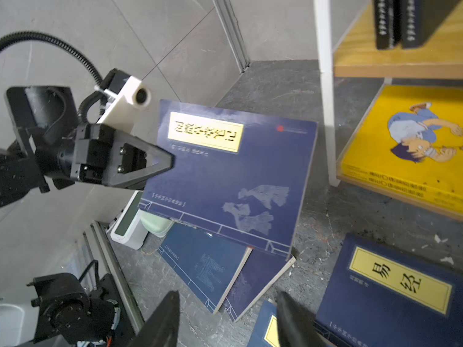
Q: If you trim the photo inward from its right edge, which gets cut off first, the navy book at pixel (232, 186) or the cartoon boy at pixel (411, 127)?
A: the cartoon boy
Q: Claim one: the blue book at pixel (206, 259) sits left of the cartoon boy. Claim two: the blue book at pixel (206, 259) sits right of the cartoon boy. Which claim is true, the second claim or the first claim?
A: the first claim
Q: Suppose the blue book at pixel (206, 259) is pushed on its right side, camera view. Does it slide toward the yellow book at pixel (438, 149)?
A: no
Q: If I add a logo on one half, which half keeps it off the yellow book at pixel (438, 149), left or right?
A: left
